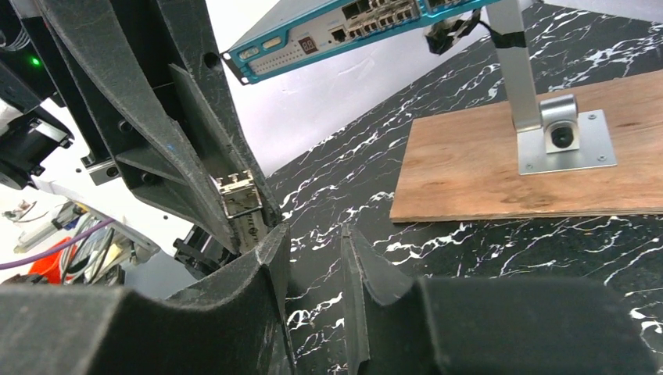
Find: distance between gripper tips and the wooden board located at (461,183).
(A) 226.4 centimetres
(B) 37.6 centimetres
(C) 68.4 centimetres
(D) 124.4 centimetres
(B)

